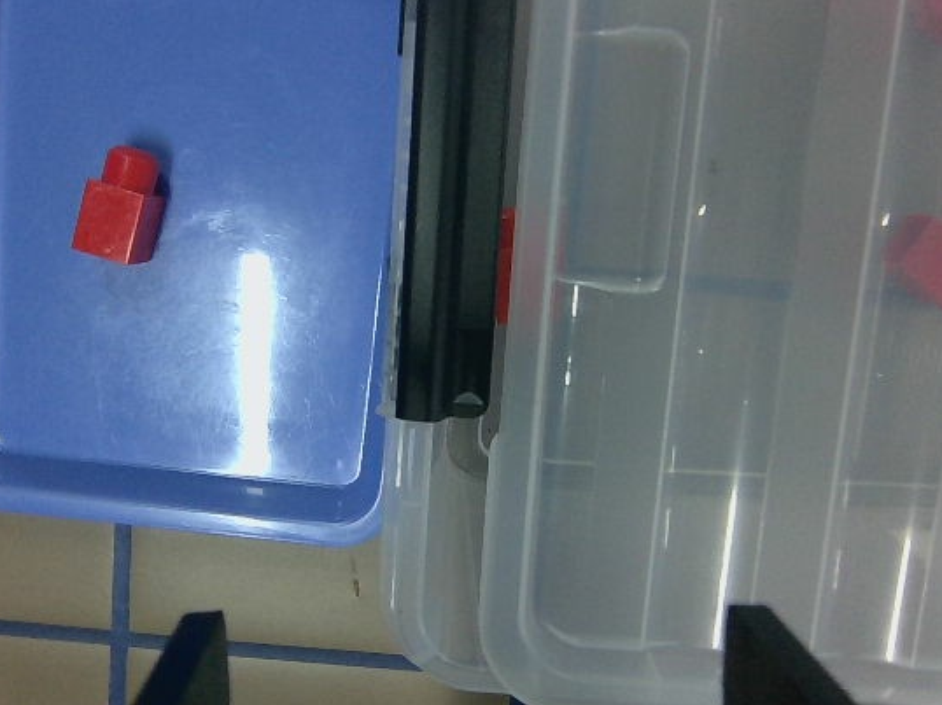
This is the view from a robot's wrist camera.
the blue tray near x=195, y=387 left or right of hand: left
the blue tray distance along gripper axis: 29.7 cm
